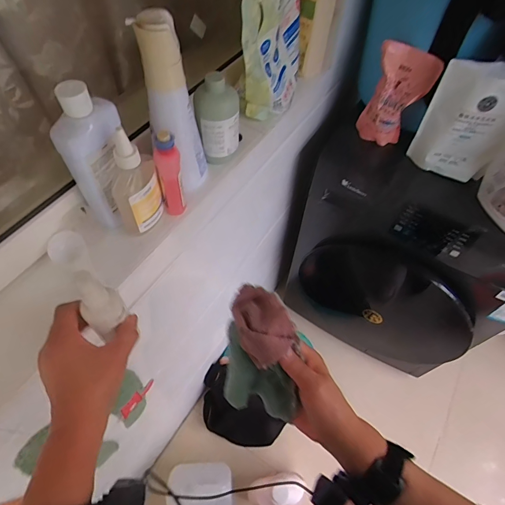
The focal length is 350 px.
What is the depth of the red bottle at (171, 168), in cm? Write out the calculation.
Endpoints: (160, 131), (181, 214)
True size ≈ 12.4 cm
Size in the image = √((181 - 160)² + (214 - 131)²) = 86 px
Distance from the camera = focal length · true size / size in the image = 350 · 12.4 / 86 = 50.5 cm
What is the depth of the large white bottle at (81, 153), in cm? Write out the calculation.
Endpoints: (63, 81), (114, 227)
True size ≈ 20.1 cm
Size in the image = √((114 - 63)² + (227 - 81)²) = 155 px
Distance from the camera = focal length · true size / size in the image = 350 · 20.1 / 155 = 45.4 cm
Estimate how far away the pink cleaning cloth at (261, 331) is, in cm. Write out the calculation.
Endpoints: (244, 285), (278, 363)
True size ≈ 9.0 cm
Size in the image = √((278 - 244)² + (363 - 285)²) = 85 px
Distance from the camera = focal length · true size / size in the image = 350 · 9.0 / 85 = 37.1 cm
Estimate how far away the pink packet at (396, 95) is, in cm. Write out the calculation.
Endpoints: (413, 46), (380, 146)
True size ≈ 23.4 cm
Size in the image = √((413 - 380)² + (146 - 46)²) = 105 px
Distance from the camera = focal length · true size / size in the image = 350 · 23.4 / 105 = 78.0 cm
